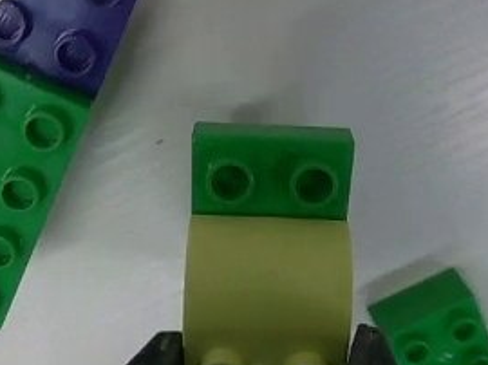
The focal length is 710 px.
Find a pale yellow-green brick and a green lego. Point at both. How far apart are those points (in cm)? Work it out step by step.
Pale yellow-green brick: pixel (268, 280), depth ≈ 13.6 cm
Green lego: pixel (2, 132), depth ≈ 15.7 cm
Gap in the image plane ≈ 6.7 cm
Depth gap = 15.7 - 13.6 = 2.1 cm
Total distance = sqrt(gap in the image plane^2 + depth gap^2) = sqrt(6.7^2 + 2.1^2) = 7.0 cm
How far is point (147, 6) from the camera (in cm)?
18.4
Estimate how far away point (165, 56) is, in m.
0.190
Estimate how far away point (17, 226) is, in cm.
16.8
